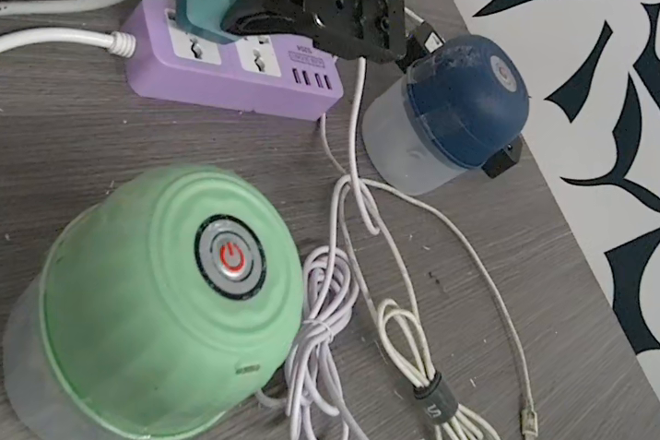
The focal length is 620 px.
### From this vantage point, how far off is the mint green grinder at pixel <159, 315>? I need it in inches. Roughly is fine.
7 in.

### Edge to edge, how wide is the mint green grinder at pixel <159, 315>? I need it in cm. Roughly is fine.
Something like 8 cm.

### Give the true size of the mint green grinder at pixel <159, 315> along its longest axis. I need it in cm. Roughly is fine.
About 12 cm.

